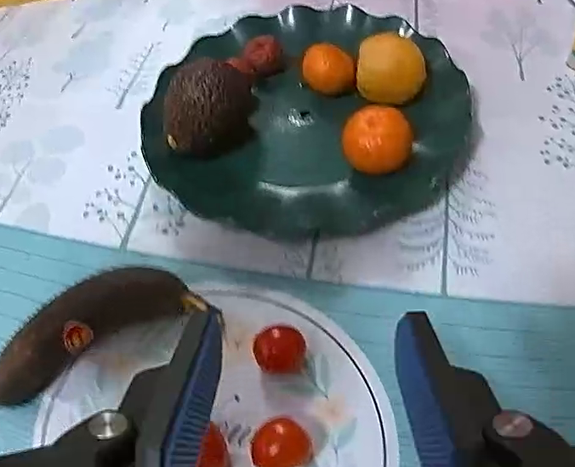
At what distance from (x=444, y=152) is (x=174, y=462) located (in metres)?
0.288

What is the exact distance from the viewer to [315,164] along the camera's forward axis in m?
0.351

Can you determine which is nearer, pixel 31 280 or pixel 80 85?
pixel 31 280

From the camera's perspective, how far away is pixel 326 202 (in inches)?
12.96

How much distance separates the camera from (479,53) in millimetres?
409

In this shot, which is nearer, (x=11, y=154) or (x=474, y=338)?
(x=474, y=338)

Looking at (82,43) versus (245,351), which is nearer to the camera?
(245,351)

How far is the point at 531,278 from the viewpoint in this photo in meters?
0.287

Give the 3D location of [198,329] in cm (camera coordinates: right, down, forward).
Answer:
(-1.9, 2.1, 11.0)

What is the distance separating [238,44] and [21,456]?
403mm

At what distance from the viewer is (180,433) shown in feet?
0.267

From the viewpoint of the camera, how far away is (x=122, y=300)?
0.287 meters

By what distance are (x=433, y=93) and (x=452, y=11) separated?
0.484 feet

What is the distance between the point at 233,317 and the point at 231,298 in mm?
12

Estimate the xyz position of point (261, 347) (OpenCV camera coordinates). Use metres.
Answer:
(-0.014, 0.059, 0.265)

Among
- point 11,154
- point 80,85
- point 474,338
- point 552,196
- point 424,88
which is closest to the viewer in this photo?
point 474,338

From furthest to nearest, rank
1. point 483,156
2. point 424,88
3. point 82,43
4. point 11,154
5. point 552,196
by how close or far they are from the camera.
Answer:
point 82,43 → point 11,154 → point 424,88 → point 483,156 → point 552,196

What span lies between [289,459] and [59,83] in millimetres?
405

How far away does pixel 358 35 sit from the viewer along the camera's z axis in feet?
1.359

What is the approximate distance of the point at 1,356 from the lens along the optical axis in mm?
269

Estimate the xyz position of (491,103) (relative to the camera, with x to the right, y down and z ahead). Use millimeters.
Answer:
(158, -99, 373)

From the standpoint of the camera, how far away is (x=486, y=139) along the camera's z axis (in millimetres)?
352

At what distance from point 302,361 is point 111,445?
19.9cm
